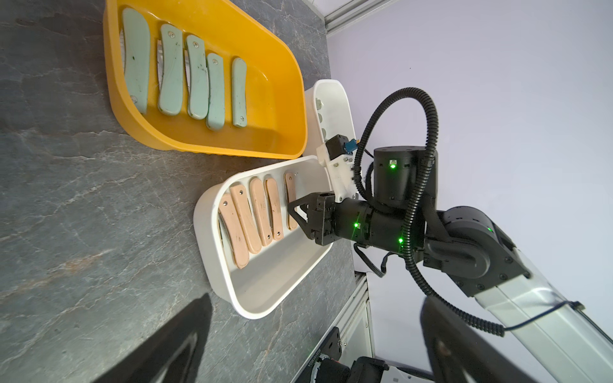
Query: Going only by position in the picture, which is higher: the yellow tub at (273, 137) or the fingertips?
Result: the yellow tub at (273, 137)
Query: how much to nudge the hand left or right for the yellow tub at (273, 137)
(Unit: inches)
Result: left 2.4 in
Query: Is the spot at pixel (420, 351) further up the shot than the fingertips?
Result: no
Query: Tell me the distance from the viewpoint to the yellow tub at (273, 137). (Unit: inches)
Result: 14.7 in
